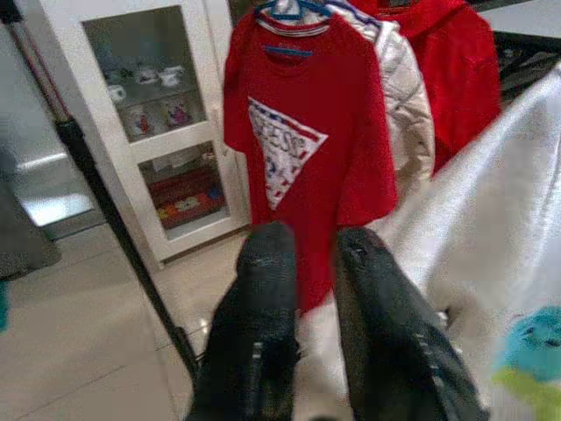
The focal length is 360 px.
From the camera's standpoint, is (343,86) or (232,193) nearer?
(343,86)

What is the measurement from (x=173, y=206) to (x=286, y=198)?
0.731 metres

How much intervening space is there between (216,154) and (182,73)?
26.0 centimetres

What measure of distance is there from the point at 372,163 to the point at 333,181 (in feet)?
0.280

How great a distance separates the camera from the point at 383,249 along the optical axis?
7.9 cm

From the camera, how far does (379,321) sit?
63 millimetres

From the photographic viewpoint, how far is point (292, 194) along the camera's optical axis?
68.6 centimetres

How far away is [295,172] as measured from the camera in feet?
2.124

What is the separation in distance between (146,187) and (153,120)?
0.672 ft

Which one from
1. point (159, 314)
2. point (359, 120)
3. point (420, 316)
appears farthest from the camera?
point (159, 314)

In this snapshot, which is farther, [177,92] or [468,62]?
[177,92]

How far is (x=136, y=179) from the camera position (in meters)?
1.057

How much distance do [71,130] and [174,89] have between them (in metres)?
0.630

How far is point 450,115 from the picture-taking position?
26.99 inches

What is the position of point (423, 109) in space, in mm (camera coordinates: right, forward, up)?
(229, 583, 167)

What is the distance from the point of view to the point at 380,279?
6.9cm

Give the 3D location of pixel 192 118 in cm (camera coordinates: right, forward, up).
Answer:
(-28.5, 109.8, 28.4)

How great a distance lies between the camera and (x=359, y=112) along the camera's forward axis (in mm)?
512

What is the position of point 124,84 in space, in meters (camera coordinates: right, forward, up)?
(-0.456, 1.001, 0.358)

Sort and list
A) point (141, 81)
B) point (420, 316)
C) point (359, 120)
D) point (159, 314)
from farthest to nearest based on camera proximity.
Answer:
point (141, 81) → point (159, 314) → point (359, 120) → point (420, 316)

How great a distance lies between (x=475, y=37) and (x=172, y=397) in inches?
41.56

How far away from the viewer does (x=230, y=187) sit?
1.235 meters

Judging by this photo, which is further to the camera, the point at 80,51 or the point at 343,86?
the point at 80,51
